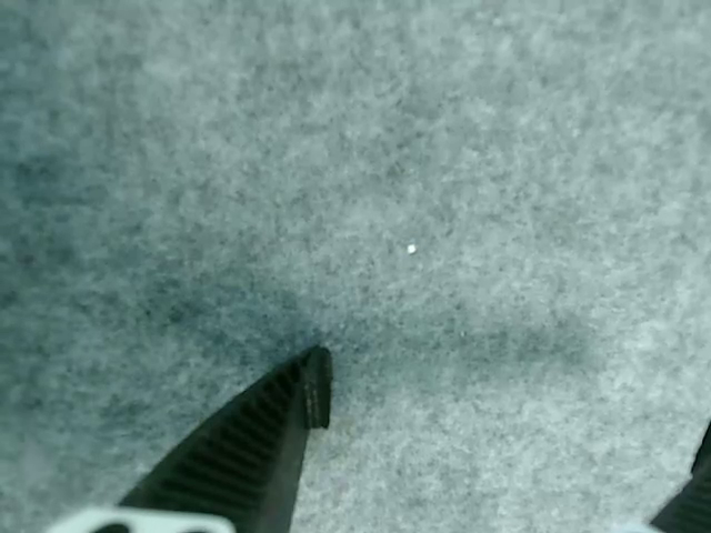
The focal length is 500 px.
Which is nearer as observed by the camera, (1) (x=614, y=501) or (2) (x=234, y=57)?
(2) (x=234, y=57)

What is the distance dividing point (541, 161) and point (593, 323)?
0.042 meters

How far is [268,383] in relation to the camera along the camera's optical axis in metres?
0.101

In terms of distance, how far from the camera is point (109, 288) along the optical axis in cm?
10.9

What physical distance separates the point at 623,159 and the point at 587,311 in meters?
0.038

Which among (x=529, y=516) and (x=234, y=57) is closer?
(x=234, y=57)

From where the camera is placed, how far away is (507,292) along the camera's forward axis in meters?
0.120

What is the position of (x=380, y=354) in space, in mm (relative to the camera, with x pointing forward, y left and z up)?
(118, -3, -21)

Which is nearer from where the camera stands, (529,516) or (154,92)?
(154,92)

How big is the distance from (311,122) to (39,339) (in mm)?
75

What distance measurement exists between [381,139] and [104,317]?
0.236 ft

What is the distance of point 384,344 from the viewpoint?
0.388 feet

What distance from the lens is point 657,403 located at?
130mm

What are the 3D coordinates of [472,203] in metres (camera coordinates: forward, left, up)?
(0.116, -0.024, 0.015)

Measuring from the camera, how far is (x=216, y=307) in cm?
11.2

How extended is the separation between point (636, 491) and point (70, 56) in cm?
16.7

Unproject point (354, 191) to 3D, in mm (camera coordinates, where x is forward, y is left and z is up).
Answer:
(112, 3, 17)

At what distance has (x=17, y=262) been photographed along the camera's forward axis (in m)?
0.105

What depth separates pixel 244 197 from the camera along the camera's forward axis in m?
0.110

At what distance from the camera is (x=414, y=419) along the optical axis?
0.398 ft
